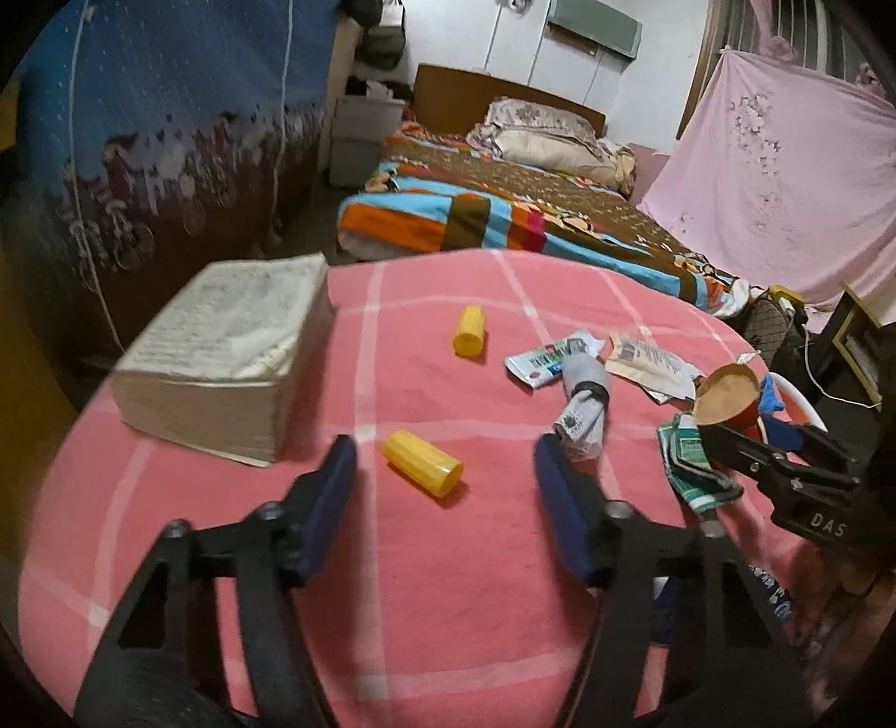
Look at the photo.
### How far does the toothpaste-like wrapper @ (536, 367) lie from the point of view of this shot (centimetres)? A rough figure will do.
The toothpaste-like wrapper @ (536, 367) sits about 18 cm away.

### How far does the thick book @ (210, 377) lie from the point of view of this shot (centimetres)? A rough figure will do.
The thick book @ (210, 377) sits about 11 cm away.

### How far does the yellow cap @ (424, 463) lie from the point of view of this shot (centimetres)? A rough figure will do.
The yellow cap @ (424, 463) sits about 12 cm away.

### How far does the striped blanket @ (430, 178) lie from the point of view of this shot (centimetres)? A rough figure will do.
The striped blanket @ (430, 178) sits about 84 cm away.

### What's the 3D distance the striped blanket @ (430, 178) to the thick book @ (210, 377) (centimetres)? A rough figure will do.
I'd say 88 cm.

